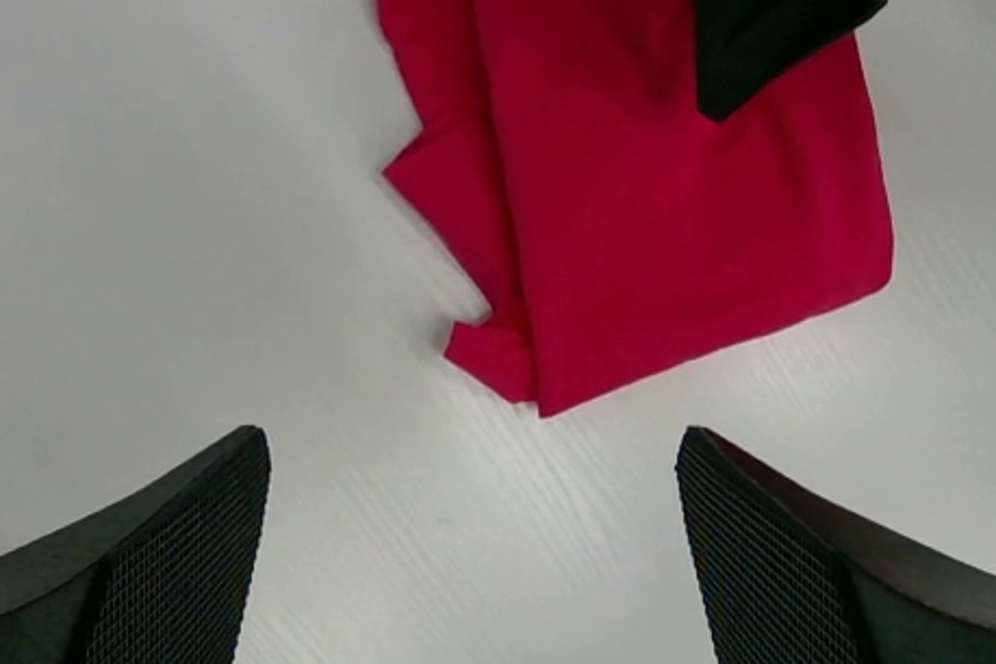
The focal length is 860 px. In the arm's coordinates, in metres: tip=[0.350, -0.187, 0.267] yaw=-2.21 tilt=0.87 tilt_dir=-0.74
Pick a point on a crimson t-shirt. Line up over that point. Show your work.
Crimson t-shirt: at (662, 187)
Going straight down, the gripper lands at: (409, 372)
Gap right in the picture ≈ 0.108 m
Gap up in the picture ≈ 0.083 m
Picture right, in the arm's axes = (cos(yaw), sin(yaw)) = (cos(-2.21), sin(-2.21)) = (-0.597, -0.803)
Picture up, in the arm's axes = (-sin(yaw), cos(yaw)) = (0.803, -0.597)
Move = gap right * picture right + gap up * picture up = 0.108 * (-0.597, -0.803) + 0.083 * (0.803, -0.597) = (0.002, -0.136) m
New position = tip + move = (0.350, -0.187) + (0.002, -0.136) = (0.352, -0.323) m
Length of the move = sqrt(0.002^2 + (-0.136)^2) = 0.136 m
Already lined up (within 0.02 m)? 0.136 >= 0.02, so no
